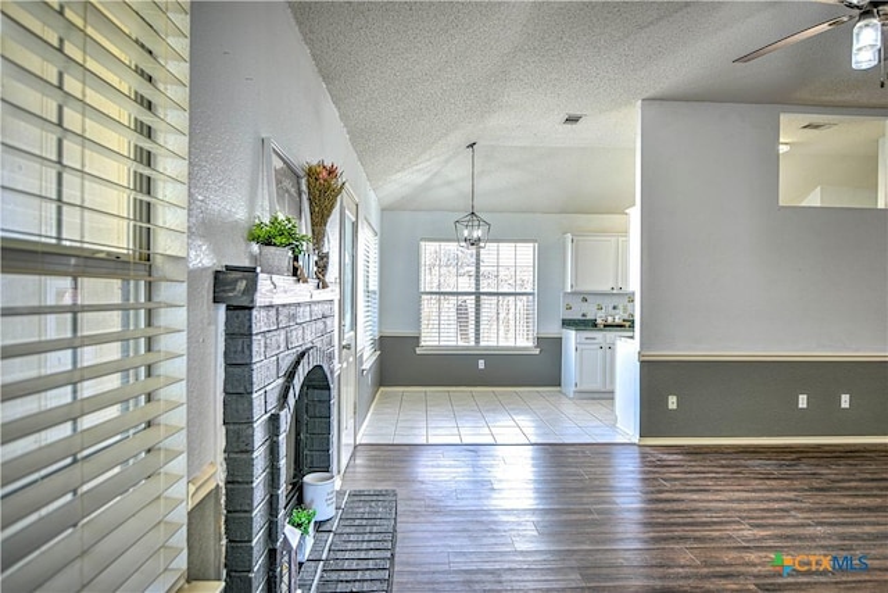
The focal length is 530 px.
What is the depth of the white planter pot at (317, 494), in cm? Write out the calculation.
Edges: (320, 471), (320, 522)
Actual size ~ 24.3 cm
Size in the image = 522 - 471 = 51 px
Distance from the camera = focal length * actual size / size in the image = 530 * 24.3 / 51 = 252.5 cm
